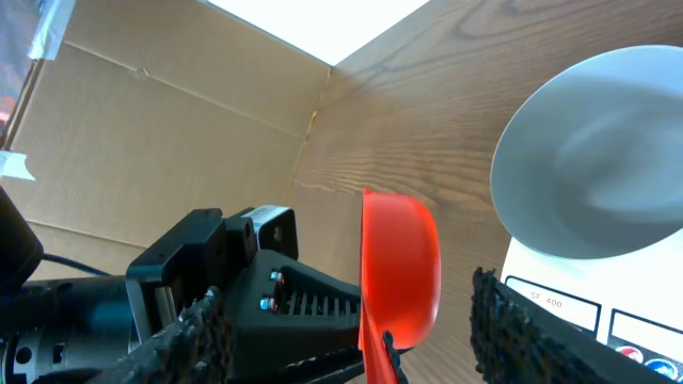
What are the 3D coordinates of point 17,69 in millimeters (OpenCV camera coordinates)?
(-669, -252, 718)

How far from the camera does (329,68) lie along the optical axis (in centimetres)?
95.7

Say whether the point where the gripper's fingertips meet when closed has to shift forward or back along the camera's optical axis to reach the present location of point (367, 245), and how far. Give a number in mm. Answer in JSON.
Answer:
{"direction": "forward", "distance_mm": 20}

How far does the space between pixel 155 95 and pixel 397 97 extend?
0.58 m

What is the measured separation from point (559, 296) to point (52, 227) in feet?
3.06

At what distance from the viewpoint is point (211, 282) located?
0.14 m

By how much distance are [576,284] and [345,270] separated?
351 millimetres

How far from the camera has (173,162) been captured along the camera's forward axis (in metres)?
0.83

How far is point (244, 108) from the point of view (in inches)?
34.81

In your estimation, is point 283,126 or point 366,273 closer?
point 366,273

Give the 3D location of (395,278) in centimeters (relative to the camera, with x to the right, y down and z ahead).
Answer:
(1.9, 2.9, 11.2)

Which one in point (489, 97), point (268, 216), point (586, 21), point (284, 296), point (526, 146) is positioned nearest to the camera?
point (284, 296)

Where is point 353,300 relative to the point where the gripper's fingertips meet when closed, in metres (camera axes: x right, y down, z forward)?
(0.007, 0.015, 0.061)

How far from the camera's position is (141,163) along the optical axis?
804 millimetres

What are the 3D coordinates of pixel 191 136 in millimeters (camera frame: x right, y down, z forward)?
(-357, -132, 841)

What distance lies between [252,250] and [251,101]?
788 mm

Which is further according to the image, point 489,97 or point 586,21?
point 489,97

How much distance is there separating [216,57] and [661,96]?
0.86m

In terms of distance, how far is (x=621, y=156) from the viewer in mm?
209

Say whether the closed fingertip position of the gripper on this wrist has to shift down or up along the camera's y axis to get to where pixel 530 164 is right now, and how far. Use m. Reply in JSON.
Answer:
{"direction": "up", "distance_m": 0.052}

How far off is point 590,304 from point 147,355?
9.74 inches

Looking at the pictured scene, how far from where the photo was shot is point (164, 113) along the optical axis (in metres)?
0.82

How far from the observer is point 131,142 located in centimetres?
79.5

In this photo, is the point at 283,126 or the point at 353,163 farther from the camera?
the point at 283,126

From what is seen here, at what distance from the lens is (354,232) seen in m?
0.55

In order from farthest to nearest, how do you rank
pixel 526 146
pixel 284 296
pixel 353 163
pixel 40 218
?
pixel 40 218 > pixel 353 163 > pixel 526 146 > pixel 284 296

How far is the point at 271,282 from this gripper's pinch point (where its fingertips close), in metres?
0.06
